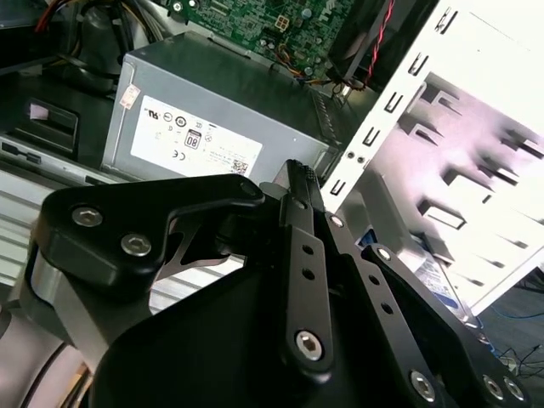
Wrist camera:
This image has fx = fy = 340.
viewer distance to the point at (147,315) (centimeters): 7.2
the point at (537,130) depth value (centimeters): 35.8
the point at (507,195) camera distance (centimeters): 40.3
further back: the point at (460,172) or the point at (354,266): point at (460,172)
